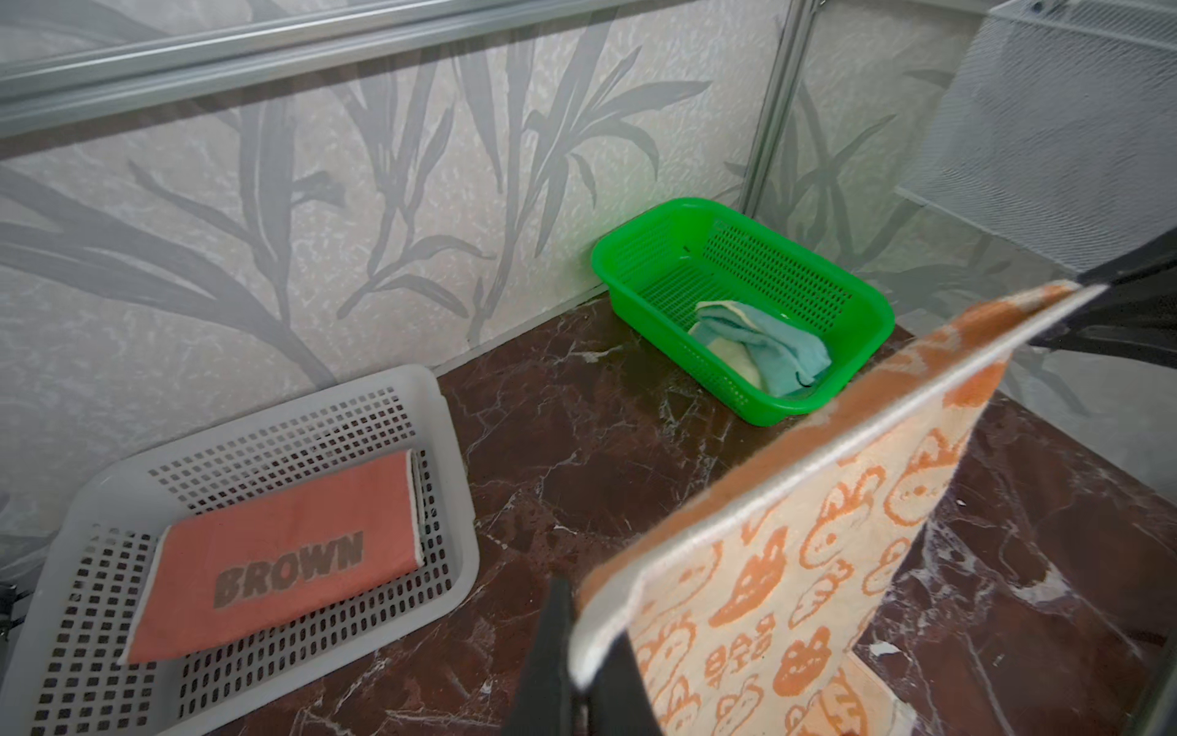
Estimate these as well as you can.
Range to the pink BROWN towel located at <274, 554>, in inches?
17.6 in
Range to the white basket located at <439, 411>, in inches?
17.9 in
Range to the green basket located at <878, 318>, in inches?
21.2 in
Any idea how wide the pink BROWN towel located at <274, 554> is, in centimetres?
14.3 cm
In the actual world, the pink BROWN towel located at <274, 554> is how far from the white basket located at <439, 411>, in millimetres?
226 mm
